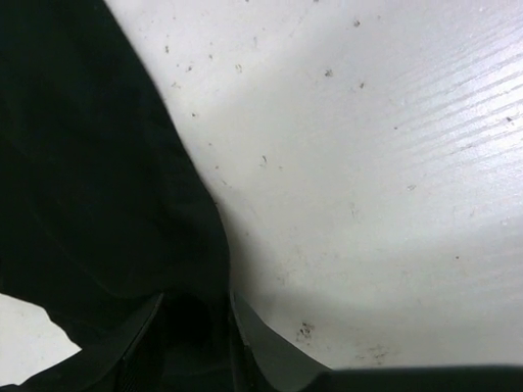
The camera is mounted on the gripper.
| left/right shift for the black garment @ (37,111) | 10.8 centimeters left |
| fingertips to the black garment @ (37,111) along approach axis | 15.8 centimeters |
